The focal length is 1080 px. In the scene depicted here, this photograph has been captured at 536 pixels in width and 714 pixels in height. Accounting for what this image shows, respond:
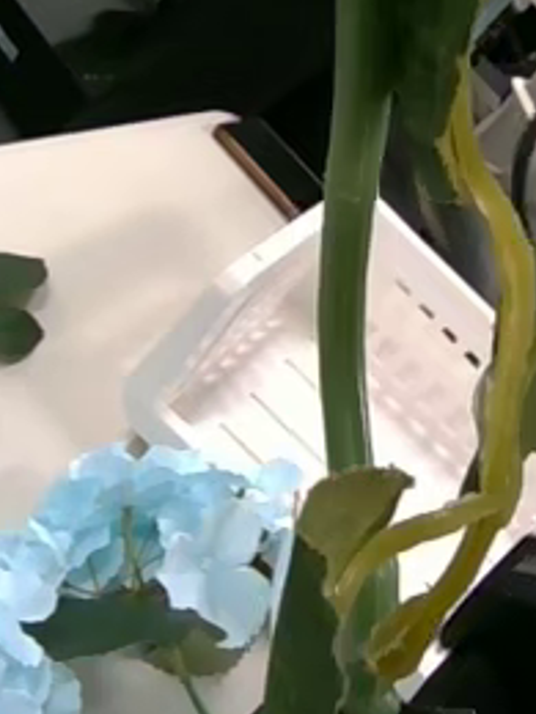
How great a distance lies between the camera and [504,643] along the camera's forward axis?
237mm

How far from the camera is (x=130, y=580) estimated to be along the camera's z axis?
503 millimetres

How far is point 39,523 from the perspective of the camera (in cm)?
51.2

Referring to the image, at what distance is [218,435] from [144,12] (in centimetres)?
185.3

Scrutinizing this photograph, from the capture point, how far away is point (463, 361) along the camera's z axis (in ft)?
2.683

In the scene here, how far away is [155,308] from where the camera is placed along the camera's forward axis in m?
0.751

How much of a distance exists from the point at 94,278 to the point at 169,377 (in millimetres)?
129

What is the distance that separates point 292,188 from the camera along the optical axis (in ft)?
3.172

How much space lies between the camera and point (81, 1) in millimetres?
2245

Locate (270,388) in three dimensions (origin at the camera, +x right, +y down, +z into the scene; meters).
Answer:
(0.003, 0.020, 0.756)

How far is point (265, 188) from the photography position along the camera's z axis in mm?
951

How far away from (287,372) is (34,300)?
19.1cm

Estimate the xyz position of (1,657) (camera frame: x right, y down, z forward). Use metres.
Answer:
(-0.090, 0.102, 0.398)

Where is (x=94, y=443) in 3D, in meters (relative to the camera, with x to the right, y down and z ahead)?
(-0.097, 0.047, 0.638)

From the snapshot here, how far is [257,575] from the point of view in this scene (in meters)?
0.495
